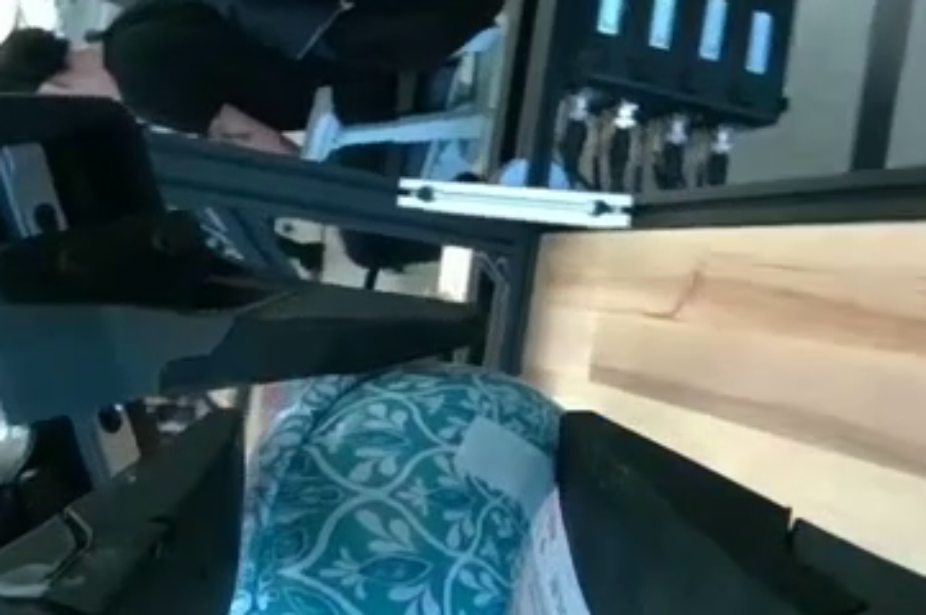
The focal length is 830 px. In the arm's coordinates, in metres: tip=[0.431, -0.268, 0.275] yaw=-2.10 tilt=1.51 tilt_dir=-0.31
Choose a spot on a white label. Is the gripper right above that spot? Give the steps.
White label: at (529, 493)
Going straight down, the gripper lands at: (424, 454)
Gap right in the image ≈ 0.005 m
Gap up in the image ≈ -0.008 m
Image right, in the arm's axes = (cos(yaw), sin(yaw)) = (cos(-2.10), sin(-2.10)) = (-0.505, -0.863)
Image up, in the arm's axes = (-sin(yaw), cos(yaw)) = (0.863, -0.505)
Move = gap right × image right + gap up × image up = 0.005 × (-0.505, -0.863) + (-0.008) × (0.863, -0.505) = (-0.009, 0.000) m
Target = tip + move = (0.431, -0.268) + (-0.009, 0.000) = (0.422, -0.268) m
Distance to move = √((-0.009)² + 0.000²) = 0.009 m
Lined up (within 0.02 m)? 0.009 < 0.02, so yes
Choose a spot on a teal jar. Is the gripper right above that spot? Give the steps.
Teal jar: at (393, 559)
Going straight down, the gripper lands at: (424, 454)
Gap right in the image ≈ -0.002 m
Gap up in the image ≈ -0.016 m
Image right, in the arm's axes = (cos(yaw), sin(yaw)) = (cos(-2.10), sin(-2.10)) = (-0.505, -0.863)
Image up, in the arm's axes = (-sin(yaw), cos(yaw)) = (0.863, -0.505)
Move = gap right × image right + gap up × image up = -0.002 × (-0.505, -0.863) + (-0.016) × (0.863, -0.505) = (-0.013, 0.010) m
Target = tip + move = (0.431, -0.268) + (-0.013, 0.010) = (0.418, -0.258) m
Distance to move = √((-0.013)² + 0.010²) = 0.016 m
Lined up (within 0.02 m)? 0.016 < 0.02, so yes
